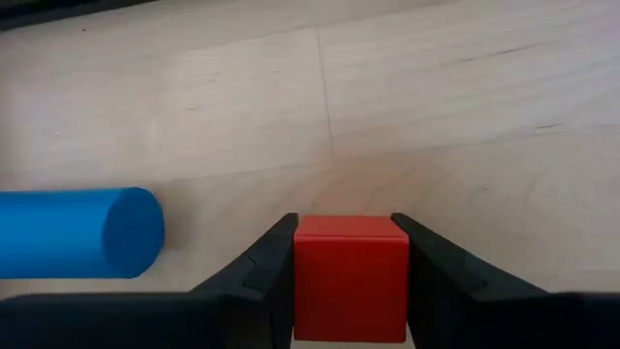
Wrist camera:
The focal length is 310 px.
Compute the norm of the vector from the blue cylinder @ <78, 233> to the point at <299, 177>.
=> 0.06 metres
What's the range from the camera to the point at <198, 17>?
=> 0.10 metres
Range to the blue cylinder @ <78, 233>?
=> 0.08 metres
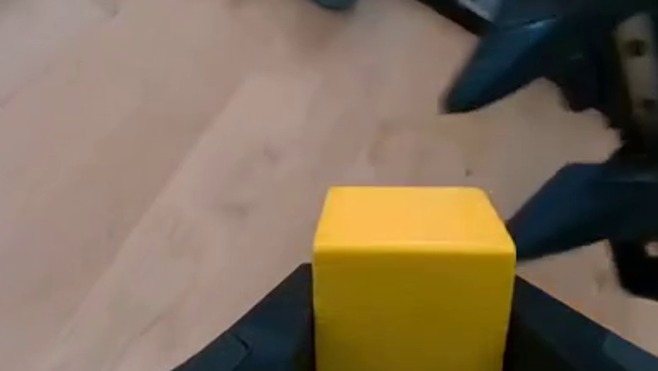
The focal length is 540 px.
Compute the norm of the vector from the cube @ <411, 292> to the point at <75, 45>.
=> 0.32 metres
What's the range from the camera to the cube @ <411, 292>?
=> 0.08 metres
Range to the point at <253, 208>?
=> 0.31 metres
